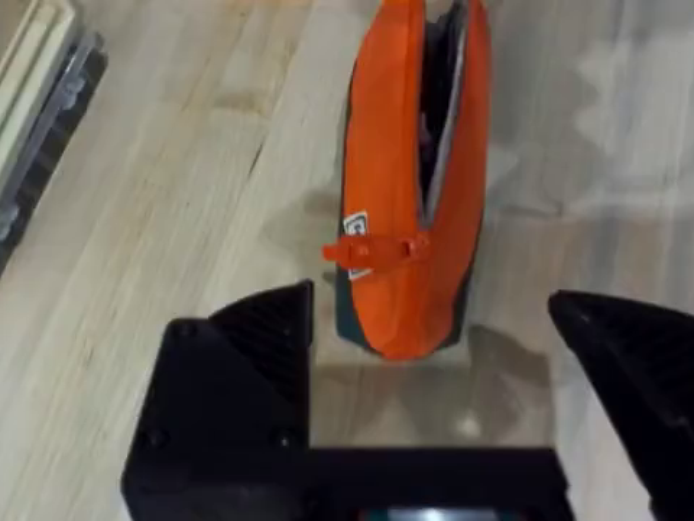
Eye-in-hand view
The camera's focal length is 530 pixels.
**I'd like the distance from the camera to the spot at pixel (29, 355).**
329 mm

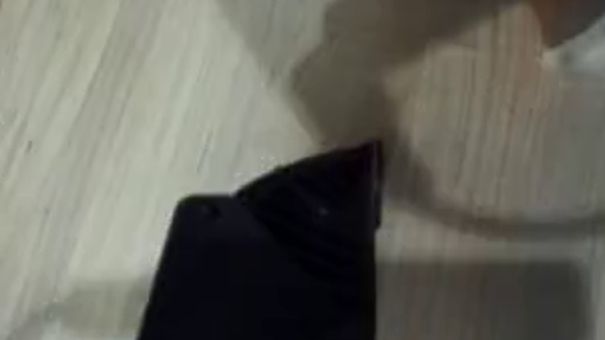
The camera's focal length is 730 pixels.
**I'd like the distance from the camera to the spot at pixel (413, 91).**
250 mm

